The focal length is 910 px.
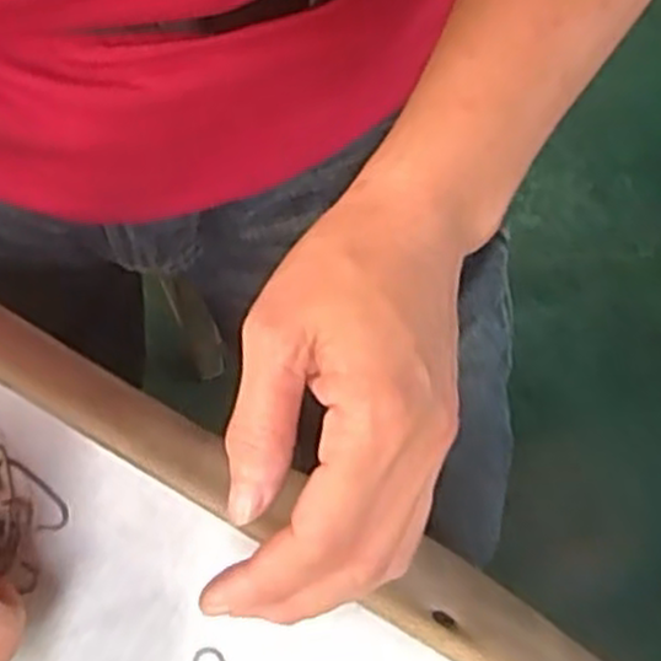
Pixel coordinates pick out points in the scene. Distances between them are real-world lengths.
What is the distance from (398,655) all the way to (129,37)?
9.00 inches

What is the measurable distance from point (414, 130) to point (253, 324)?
0.08 metres

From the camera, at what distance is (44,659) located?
311 millimetres

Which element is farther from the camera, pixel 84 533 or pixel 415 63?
pixel 415 63

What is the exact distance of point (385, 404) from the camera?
255mm

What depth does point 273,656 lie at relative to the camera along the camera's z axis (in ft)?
1.04

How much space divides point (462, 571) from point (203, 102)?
0.20 metres

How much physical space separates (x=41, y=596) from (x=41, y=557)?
0.041 feet

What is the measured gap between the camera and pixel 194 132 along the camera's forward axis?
0.34 meters

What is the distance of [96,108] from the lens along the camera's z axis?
0.32m

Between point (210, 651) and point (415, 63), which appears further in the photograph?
point (415, 63)

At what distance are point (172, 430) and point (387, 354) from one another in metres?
0.11

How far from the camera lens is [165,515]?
0.32 meters

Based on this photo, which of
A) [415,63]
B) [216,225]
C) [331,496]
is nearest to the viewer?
[331,496]

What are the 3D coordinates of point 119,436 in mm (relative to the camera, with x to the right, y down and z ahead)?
(-76, 38, 330)

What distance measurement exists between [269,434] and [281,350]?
0.98 inches

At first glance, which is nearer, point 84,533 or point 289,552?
point 289,552

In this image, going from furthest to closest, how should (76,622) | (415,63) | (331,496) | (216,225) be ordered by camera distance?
(216,225) → (415,63) → (76,622) → (331,496)

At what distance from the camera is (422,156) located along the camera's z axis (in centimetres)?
27.9

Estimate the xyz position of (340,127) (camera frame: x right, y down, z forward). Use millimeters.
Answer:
(4, -87, 384)

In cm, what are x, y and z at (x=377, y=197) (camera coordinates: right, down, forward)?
(1.4, -4.1, 27.9)

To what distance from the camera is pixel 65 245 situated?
16.45 inches

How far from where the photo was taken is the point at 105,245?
0.41 metres
